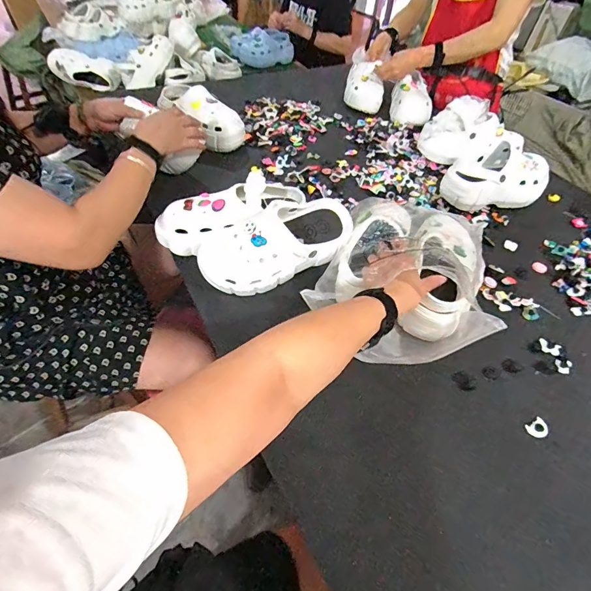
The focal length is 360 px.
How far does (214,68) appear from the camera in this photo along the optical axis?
1.477 metres

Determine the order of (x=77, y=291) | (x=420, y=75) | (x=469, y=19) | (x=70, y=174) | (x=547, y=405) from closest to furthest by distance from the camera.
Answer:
(x=547, y=405) → (x=77, y=291) → (x=469, y=19) → (x=420, y=75) → (x=70, y=174)

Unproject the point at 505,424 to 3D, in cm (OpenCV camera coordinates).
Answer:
(28.4, 17.5, 49.2)

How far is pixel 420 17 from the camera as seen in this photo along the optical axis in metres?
1.159

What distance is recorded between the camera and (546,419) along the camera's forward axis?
0.505 m

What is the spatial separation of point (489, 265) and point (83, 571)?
2.386ft

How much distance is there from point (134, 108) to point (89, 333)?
1.531 feet

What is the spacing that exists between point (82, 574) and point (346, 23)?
2162 millimetres

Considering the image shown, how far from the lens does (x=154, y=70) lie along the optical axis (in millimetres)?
1283

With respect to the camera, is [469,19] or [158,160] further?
[469,19]

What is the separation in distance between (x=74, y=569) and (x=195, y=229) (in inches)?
21.06

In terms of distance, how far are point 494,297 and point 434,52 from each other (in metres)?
0.786

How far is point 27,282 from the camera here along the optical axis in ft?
2.064

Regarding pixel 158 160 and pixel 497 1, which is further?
pixel 497 1

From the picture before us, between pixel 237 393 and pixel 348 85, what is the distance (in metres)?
1.170

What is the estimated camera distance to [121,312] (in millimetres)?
788

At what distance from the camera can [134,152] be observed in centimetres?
60.2

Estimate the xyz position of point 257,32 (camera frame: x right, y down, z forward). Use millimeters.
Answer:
(-173, -1191, 1651)

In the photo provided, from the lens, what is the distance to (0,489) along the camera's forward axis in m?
0.155

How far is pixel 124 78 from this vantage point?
4.377ft

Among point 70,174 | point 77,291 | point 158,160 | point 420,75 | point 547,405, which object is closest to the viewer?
point 547,405

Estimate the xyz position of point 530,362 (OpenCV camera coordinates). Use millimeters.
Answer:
(363, 103, 564)
